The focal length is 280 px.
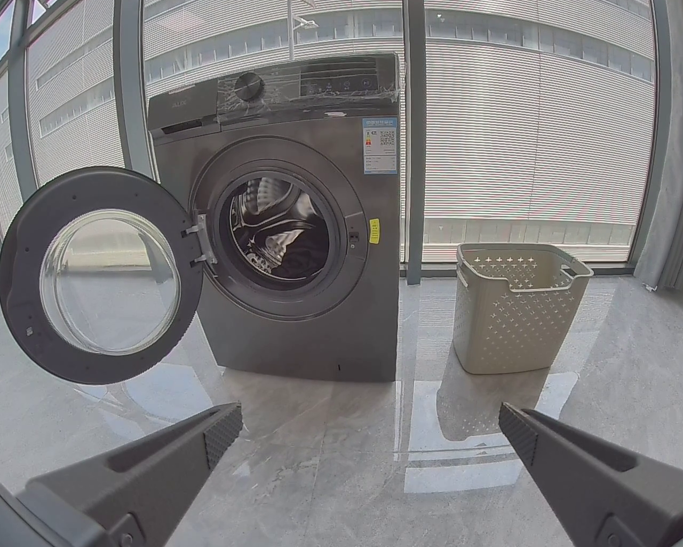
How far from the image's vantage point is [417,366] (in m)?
0.85

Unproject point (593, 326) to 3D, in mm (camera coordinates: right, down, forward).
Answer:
(1039, 228, 874)

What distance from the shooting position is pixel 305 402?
2.500 ft

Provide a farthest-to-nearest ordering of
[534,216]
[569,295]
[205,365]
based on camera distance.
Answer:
[534,216] > [205,365] > [569,295]

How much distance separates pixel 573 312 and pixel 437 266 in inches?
30.43

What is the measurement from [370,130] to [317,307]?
0.43 meters

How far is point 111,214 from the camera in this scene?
45.7 cm

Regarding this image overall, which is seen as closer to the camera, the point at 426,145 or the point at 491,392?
the point at 491,392

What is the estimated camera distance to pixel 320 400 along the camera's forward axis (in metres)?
0.76

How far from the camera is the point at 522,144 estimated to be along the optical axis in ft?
3.45

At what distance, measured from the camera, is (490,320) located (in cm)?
67.7

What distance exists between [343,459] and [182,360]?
2.274ft

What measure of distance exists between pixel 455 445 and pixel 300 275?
1.906 feet

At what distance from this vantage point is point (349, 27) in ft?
3.11

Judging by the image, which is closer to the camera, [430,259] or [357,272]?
[357,272]

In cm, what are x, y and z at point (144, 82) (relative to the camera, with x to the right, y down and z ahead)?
(-110.4, -103.1, 115.3)

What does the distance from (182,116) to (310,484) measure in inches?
34.20

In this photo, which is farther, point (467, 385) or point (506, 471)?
point (467, 385)

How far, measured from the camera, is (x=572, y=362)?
73.6cm

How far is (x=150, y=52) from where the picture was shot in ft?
3.52

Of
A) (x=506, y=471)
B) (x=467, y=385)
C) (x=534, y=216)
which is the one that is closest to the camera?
(x=506, y=471)

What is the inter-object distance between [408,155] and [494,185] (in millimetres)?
460

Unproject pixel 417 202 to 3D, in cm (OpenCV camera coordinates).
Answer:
(32.8, -31.3, 116.4)
